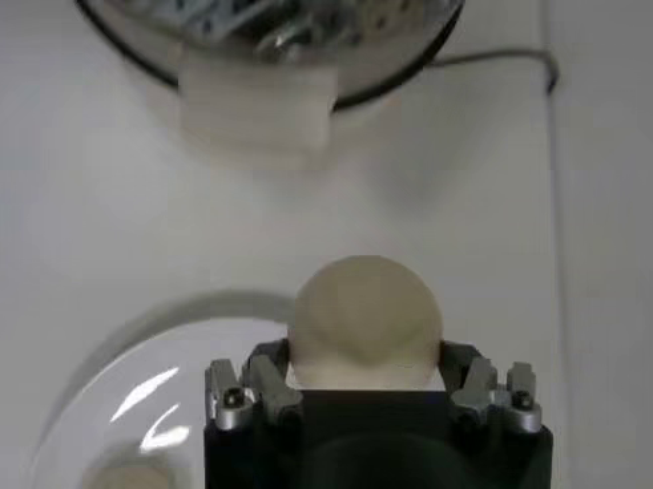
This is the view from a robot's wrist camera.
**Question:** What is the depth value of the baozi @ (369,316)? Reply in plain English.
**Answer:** Roughly 0.221m.

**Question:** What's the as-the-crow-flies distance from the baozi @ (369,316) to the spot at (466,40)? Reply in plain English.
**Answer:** It's about 0.484m.

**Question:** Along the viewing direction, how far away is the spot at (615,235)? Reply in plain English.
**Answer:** Maybe 0.373m.

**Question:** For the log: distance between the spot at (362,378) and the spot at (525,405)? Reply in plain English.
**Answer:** approx 0.083m

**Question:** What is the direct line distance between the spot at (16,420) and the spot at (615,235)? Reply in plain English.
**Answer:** About 0.560m.

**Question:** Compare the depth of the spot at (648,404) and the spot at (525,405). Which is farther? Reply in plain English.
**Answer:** The spot at (648,404) is further.

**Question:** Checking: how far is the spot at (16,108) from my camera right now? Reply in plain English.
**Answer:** Roughly 0.451m.

